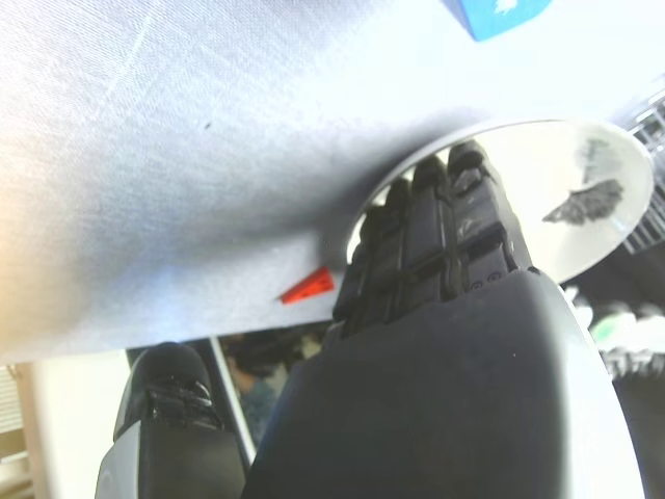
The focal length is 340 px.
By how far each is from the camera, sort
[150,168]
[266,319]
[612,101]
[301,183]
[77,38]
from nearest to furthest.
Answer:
[77,38] < [150,168] < [301,183] < [612,101] < [266,319]

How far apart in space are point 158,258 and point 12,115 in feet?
0.295

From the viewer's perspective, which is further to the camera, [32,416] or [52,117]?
[32,416]

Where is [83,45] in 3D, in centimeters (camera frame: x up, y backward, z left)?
(4.9, -7.4, 6.0)

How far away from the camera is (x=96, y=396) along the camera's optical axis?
1.530ft

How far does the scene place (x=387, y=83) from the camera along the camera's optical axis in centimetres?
12.8

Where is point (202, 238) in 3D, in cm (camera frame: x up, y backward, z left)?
(1.3, -16.5, 7.4)

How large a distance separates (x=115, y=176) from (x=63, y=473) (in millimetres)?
527

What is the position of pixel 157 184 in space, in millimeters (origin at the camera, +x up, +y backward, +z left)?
(29, -121, 71)

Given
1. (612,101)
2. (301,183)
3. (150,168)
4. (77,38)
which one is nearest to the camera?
(77,38)

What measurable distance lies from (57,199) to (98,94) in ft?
0.140

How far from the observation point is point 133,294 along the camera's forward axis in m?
0.181

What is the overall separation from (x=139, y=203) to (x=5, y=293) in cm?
7.0

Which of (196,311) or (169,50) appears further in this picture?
(196,311)

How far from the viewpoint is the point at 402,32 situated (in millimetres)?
111

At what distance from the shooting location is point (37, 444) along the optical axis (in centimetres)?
42.8

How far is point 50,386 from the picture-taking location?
44.9cm

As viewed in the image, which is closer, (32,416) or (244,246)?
(244,246)

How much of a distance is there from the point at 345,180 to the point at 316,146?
0.119 ft

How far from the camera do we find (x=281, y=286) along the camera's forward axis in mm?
276

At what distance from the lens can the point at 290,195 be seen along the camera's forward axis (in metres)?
0.166

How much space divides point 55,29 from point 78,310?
5.74 inches

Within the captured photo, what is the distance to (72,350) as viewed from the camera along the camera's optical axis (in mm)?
204
